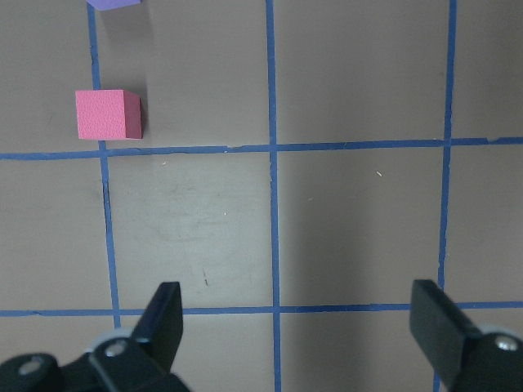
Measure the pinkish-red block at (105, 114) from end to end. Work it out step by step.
Actual span ≈ 7.7 cm
Endpoints: (77, 116), (140, 113)
Span in pixels = √((140 − 77)² + (116 − 113)²) = 63 px
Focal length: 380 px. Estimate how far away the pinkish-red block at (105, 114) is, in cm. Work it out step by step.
Distance = focal length × actual span / span in pixels = 380 × 7.7 / 63 = 46.4 cm
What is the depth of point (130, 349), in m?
0.099
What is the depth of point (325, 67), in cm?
51.3
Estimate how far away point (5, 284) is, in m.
0.566
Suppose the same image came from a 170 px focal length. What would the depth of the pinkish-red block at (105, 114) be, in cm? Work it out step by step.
Distance = focal length × actual span / span in pixels = 170 × 7.7 / 63 = 20.8 cm
